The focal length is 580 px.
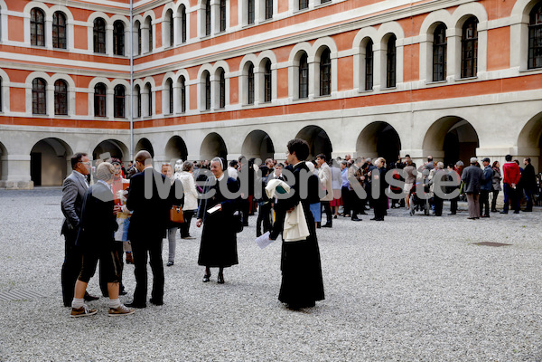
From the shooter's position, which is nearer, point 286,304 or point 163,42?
point 286,304

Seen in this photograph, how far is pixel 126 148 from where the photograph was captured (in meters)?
38.3

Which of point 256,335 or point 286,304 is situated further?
point 286,304

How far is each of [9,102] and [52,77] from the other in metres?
2.97

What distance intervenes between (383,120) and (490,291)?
1635 cm

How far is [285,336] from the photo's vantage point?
570 cm

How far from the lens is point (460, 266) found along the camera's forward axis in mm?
9320

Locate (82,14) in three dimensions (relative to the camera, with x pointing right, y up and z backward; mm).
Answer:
(-11752, 10343, -36062)

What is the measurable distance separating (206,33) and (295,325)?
1111 inches

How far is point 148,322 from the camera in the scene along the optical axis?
6.23m

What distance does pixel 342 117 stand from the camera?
24828mm

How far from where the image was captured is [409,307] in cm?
676

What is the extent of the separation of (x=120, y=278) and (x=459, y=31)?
1806 cm

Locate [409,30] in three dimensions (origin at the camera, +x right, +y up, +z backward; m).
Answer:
(5.37, 5.83, -22.39)

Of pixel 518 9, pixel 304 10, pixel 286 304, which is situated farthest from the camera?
pixel 304 10

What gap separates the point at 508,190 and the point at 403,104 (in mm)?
5880

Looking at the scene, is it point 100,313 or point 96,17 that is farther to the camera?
point 96,17

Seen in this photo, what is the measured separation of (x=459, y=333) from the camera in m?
5.74

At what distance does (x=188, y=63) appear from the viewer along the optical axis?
33.1 metres

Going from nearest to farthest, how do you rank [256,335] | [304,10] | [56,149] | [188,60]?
[256,335], [304,10], [188,60], [56,149]

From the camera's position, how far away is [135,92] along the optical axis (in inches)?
1497

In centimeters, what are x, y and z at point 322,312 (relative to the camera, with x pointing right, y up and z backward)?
(59, -150, -662)

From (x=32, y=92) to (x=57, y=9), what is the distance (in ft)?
17.3
